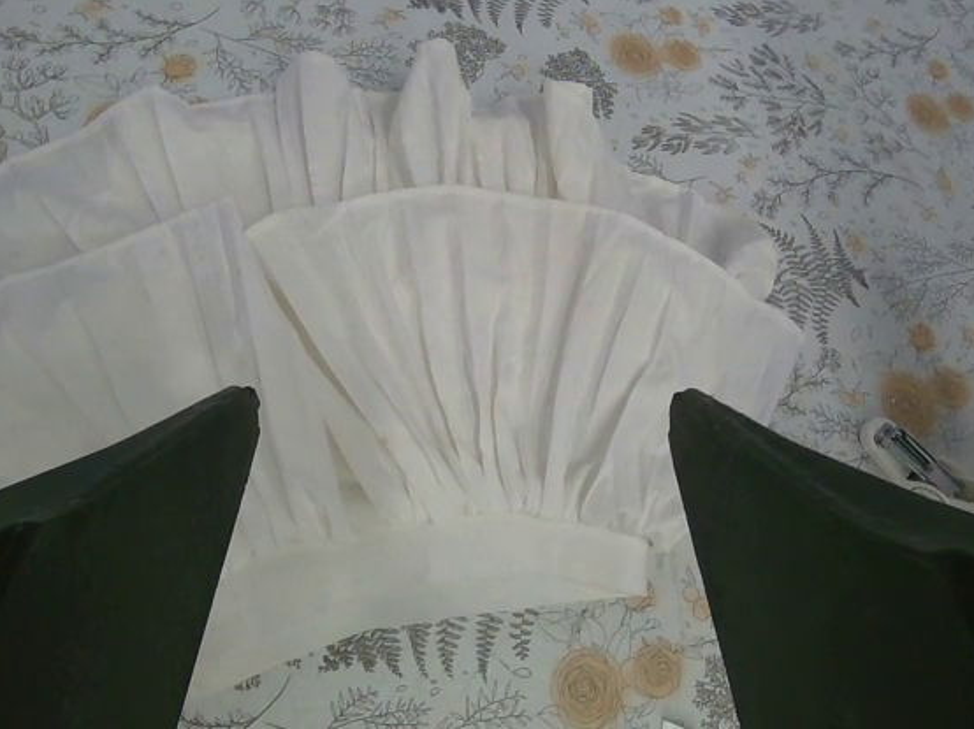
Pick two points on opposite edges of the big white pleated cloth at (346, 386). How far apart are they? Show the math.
Physical span ~ 31.2 cm
Opposite edges: (279, 89), (401, 623)
Span in the image = sqrt((401 - 279)**2 + (623 - 89)**2) = 548 px
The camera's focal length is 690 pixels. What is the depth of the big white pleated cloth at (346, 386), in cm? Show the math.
Distance from the camera = focal length * physical span / span in the image = 690 * 31.2 / 548 = 39.3 cm
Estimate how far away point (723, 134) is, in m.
0.504
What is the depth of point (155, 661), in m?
0.103
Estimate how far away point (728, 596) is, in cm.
11.6
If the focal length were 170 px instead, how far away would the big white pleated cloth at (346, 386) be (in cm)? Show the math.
Distance from the camera = focal length * physical span / span in the image = 170 * 31.2 / 548 = 9.7 cm
